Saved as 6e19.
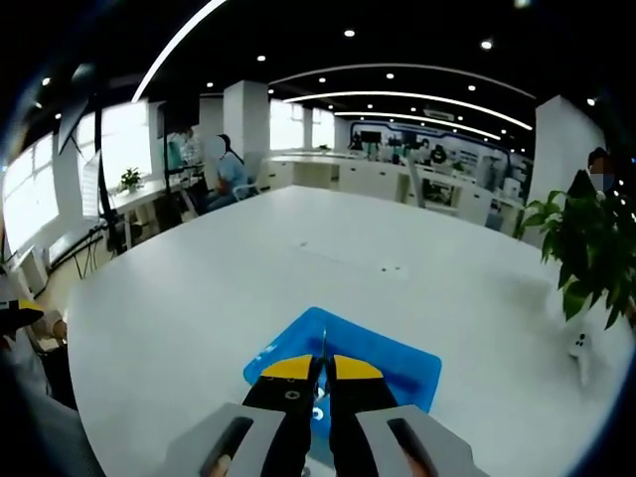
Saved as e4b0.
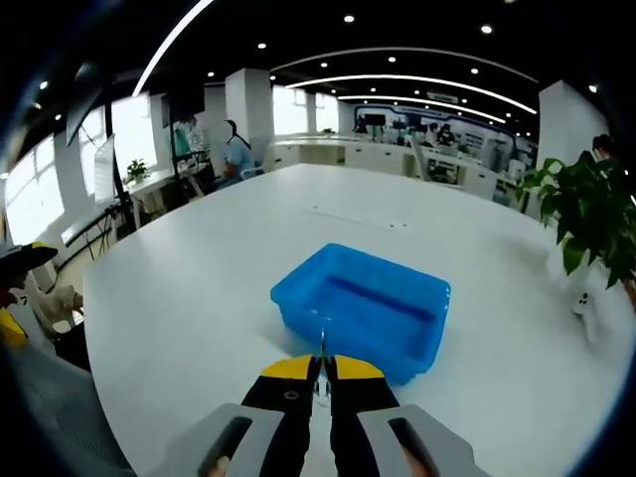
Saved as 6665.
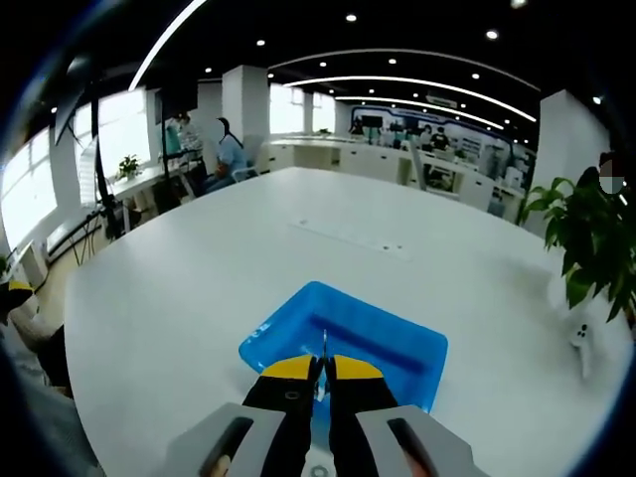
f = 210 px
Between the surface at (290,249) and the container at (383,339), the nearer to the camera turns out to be the container at (383,339).
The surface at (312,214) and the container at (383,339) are 15.2 inches apart.
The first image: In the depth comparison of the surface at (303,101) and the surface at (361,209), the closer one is the surface at (361,209).
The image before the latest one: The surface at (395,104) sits 175.5 inches from the camera.
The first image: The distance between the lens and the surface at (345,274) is 15.8 inches.
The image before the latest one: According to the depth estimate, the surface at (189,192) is 74.4 inches from the camera.
